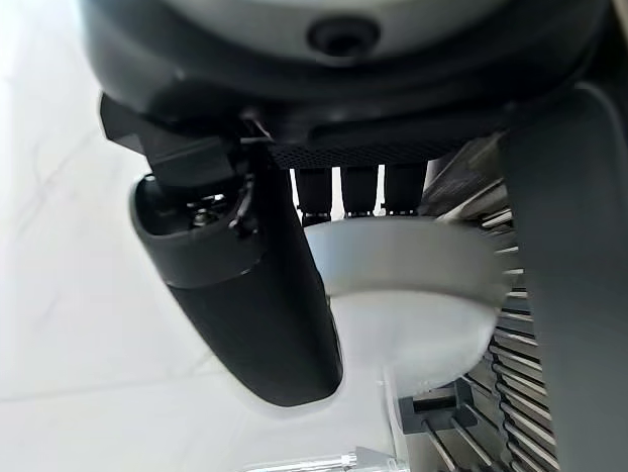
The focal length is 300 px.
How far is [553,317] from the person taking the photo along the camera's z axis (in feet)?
0.25

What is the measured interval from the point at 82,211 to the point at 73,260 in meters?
0.08

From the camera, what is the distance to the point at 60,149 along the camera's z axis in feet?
1.70

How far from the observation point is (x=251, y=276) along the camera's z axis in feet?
0.20

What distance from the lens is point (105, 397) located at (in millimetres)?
511

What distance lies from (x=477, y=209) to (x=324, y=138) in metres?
0.11

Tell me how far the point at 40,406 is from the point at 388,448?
0.60 metres

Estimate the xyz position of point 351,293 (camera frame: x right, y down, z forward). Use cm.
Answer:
(1.6, 2.5, 13.0)

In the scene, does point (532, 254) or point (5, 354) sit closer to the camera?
point (532, 254)

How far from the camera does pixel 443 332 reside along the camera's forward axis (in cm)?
15.0

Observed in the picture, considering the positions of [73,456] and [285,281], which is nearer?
[285,281]

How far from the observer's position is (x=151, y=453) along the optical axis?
512 millimetres

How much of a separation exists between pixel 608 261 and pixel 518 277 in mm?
86

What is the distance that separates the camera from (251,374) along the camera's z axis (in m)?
0.08

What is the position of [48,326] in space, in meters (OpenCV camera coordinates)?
(-0.451, 0.155, 0.511)

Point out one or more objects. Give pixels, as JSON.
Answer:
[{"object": "dish", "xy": [418, 294]}]

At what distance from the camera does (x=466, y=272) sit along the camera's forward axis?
0.13m

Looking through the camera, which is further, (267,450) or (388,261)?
(267,450)
